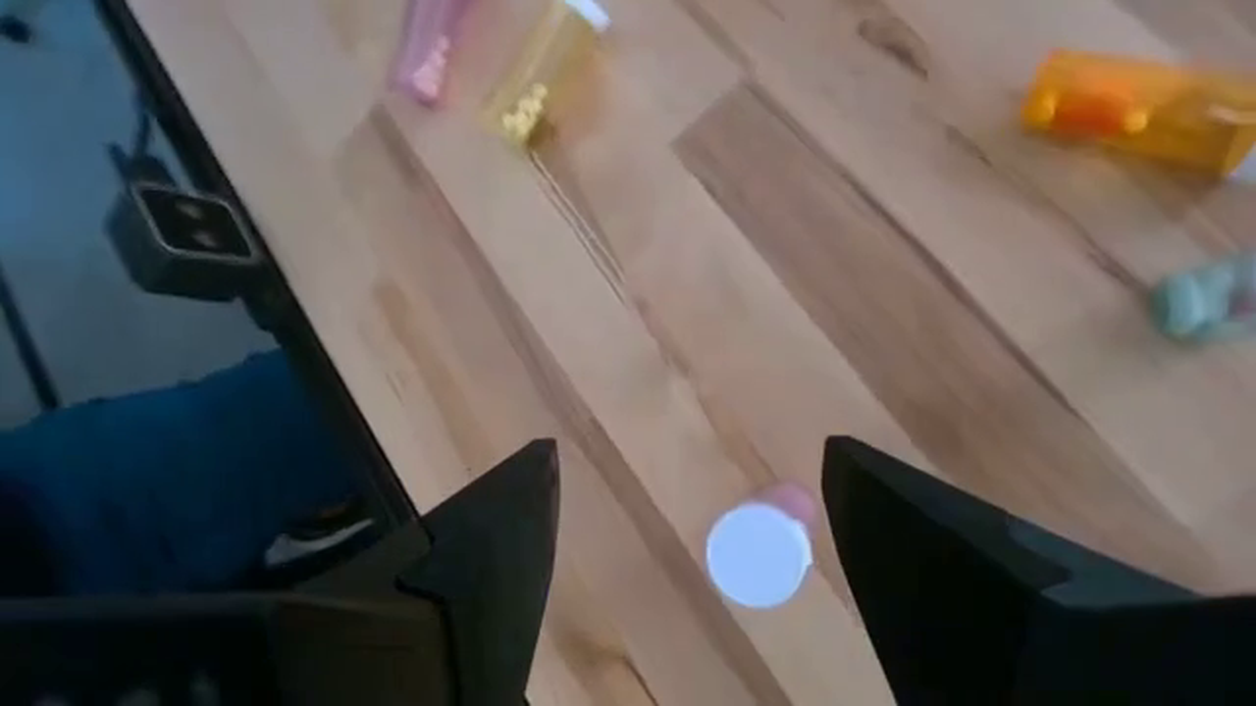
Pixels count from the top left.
Prompt: Would a robot that believes the yellow bottle at (1170,114) is further left than the white cap at (756,540) in this view be mistaken?
Response: yes

Prompt: With a horizontal ruler's zero at the left edge of the photo, which has the smaller reading, the white cap at (756,540) or the yellow bottle at (1170,114)?
Response: the white cap

